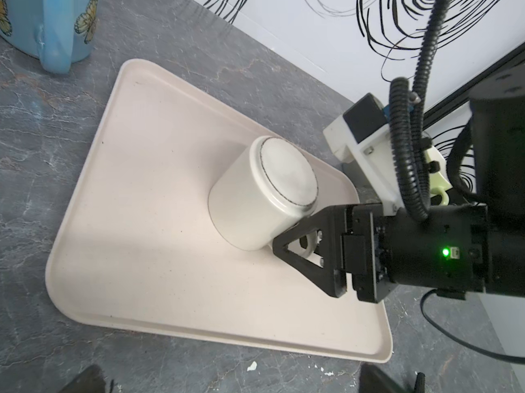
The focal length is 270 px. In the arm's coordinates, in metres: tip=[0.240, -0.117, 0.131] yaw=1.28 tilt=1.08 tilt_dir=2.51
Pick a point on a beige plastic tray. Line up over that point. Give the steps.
Beige plastic tray: pixel (145, 270)
Spot straight below the gripper: (130, 384)
Offset right in the image ≈ -0.002 m
Offset up in the image ≈ 0.076 m
Image right, in the arm's axes = (cos(yaw), sin(yaw)) = (cos(1.28), sin(1.28)) = (0.287, 0.958)
Image up, in the arm's axes = (-sin(yaw), cos(yaw)) = (-0.958, 0.287)
Move = offset right × image right + offset up × image up = -0.002 × (0.287, 0.958) + 0.076 × (-0.958, 0.287) = (-0.073, 0.020) m
New position = tip + move = (0.240, -0.117) + (-0.073, 0.020) = (0.167, -0.097) m
Distance to move = √((-0.073)² + 0.020²) = 0.076 m
Lined up before moving (within 0.02 m)? 0.076 ≥ 0.02, so no
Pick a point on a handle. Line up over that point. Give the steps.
Handle: pixel (56, 36)
Spot straight below the gripper: (130, 384)
Offset right in the image ≈ -0.104 m
Offset up in the image ≈ 0.200 m
Image right, in the arm's axes = (cos(yaw), sin(yaw)) = (cos(1.28), sin(1.28)) = (0.287, 0.958)
Image up, in the arm's axes = (-sin(yaw), cos(yaw)) = (-0.958, 0.287)
Move = offset right × image right + offset up × image up = -0.104 × (0.287, 0.958) + 0.200 × (-0.958, 0.287) = (-0.221, -0.042) m
New position = tip + move = (0.240, -0.117) + (-0.221, -0.042) = (0.019, -0.159) m
Distance to move = √((-0.221)² + (-0.042)²) = 0.225 m
Lined up before moving (within 0.02 m)? 0.225 ≥ 0.02, so no
